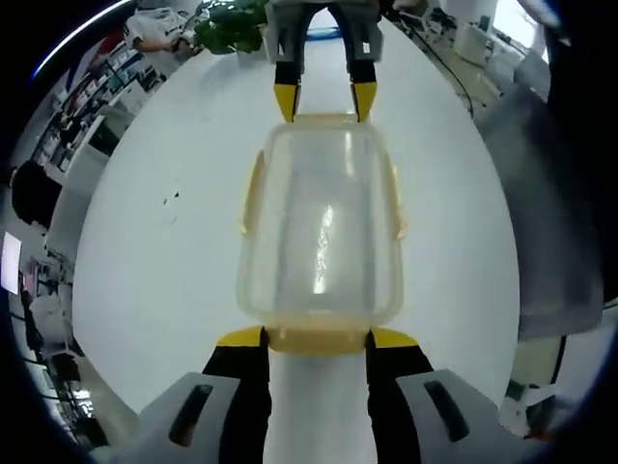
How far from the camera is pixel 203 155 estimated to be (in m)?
0.334

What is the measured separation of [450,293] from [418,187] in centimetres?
15.2

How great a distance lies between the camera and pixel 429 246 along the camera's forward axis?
0.759 feet

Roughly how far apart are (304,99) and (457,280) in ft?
1.353

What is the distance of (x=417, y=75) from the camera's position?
361 millimetres

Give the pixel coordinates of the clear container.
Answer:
(320, 227)

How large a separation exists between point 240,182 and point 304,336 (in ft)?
0.842

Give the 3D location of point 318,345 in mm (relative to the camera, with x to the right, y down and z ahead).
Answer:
(2, 68, 108)

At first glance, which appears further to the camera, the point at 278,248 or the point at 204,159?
the point at 204,159

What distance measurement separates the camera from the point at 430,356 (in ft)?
0.610

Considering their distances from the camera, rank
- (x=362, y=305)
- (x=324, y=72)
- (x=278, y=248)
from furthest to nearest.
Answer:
1. (x=324, y=72)
2. (x=278, y=248)
3. (x=362, y=305)

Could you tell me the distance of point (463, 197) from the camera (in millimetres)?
246

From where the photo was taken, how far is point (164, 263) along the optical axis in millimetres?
268

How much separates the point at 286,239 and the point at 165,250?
0.229 meters

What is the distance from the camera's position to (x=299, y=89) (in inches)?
6.19

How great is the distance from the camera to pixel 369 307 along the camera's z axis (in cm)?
18.3

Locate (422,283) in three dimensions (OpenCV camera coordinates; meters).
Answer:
(0.130, 0.063, 0.218)

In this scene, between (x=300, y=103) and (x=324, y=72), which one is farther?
(x=324, y=72)
